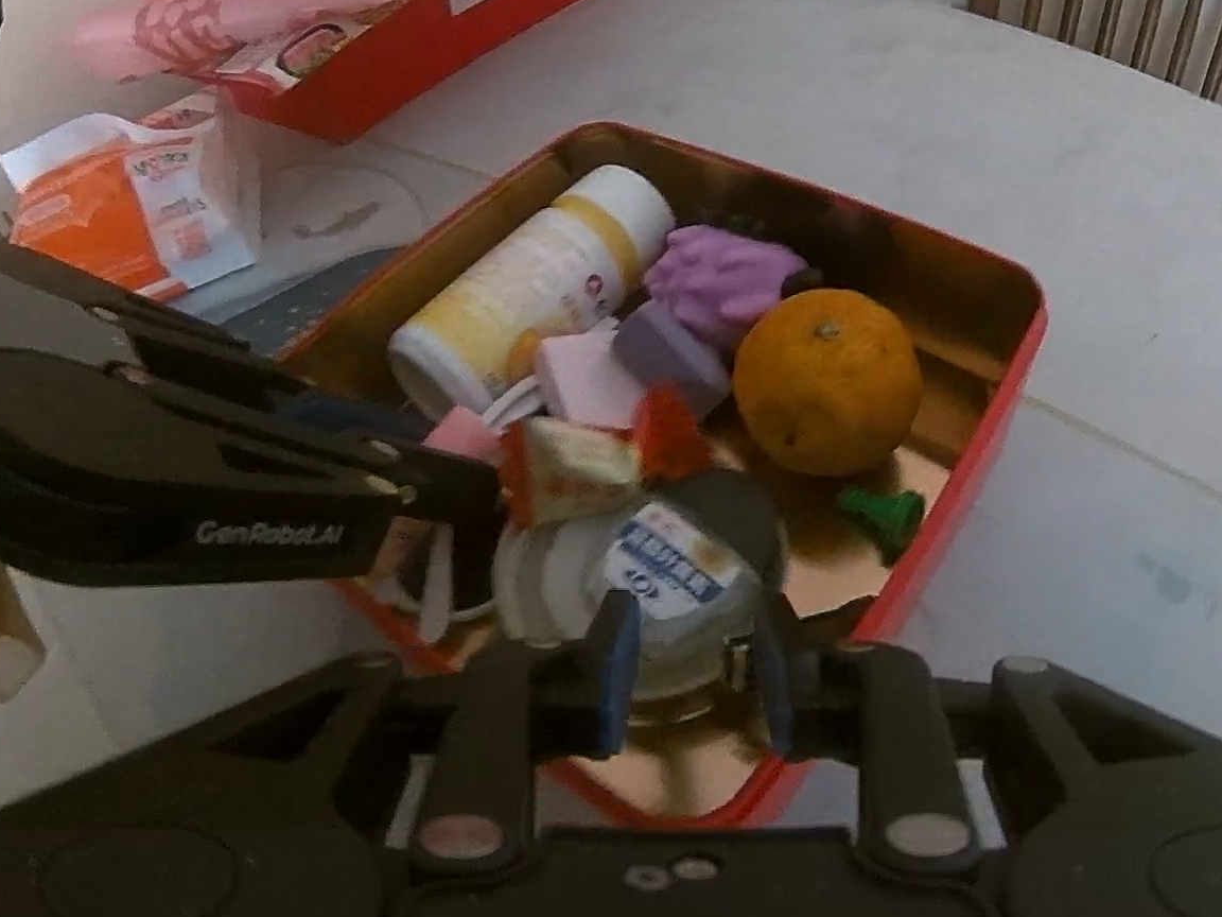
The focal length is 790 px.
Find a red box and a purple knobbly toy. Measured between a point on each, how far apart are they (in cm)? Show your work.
Red box: at (460, 20), depth ~ 43.8 cm
Purple knobbly toy: at (720, 270), depth ~ 23.9 cm
Offset in the image plane ~ 26.2 cm
Depth offset = 43.8 - 23.9 = 19.9 cm
Distance = sqrt(offset in the image plane**2 + depth offset**2) = sqrt(26.2**2 + 19.9**2) = 32.9 cm
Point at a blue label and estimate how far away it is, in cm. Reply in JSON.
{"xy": [685, 574], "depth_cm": 18.6}
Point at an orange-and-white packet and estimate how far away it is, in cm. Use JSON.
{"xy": [142, 201], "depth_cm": 29.6}
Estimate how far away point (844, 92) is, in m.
0.399
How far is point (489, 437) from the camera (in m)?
0.221
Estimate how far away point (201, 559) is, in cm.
10.4
